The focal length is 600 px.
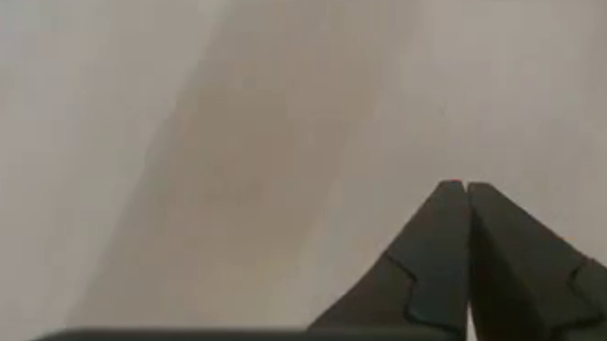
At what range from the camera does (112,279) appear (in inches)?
6.85

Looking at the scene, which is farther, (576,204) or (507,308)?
(576,204)

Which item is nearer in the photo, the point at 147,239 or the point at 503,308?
the point at 503,308

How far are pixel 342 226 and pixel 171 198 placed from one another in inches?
1.83

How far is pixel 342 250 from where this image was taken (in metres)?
0.166

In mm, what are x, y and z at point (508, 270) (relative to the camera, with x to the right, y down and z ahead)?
(26, 13, 73)

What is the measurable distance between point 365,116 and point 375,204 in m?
0.024

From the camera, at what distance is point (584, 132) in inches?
6.07

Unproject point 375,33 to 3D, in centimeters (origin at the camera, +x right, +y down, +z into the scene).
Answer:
(1.9, -3.7, 15.8)

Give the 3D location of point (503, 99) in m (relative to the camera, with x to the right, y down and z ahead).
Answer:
(0.054, -0.019, 0.156)

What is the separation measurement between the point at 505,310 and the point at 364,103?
0.094 meters

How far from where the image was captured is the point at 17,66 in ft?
0.558

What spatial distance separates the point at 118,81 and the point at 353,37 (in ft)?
0.209

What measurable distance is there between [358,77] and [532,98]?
0.048 meters

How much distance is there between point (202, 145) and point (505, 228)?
102 mm

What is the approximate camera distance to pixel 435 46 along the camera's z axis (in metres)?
0.156

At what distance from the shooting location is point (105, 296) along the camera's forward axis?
0.573 feet

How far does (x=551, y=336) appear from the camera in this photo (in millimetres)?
59

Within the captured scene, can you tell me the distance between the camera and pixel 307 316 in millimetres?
169

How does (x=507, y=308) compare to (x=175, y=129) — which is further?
(x=175, y=129)

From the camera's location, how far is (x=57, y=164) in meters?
0.172
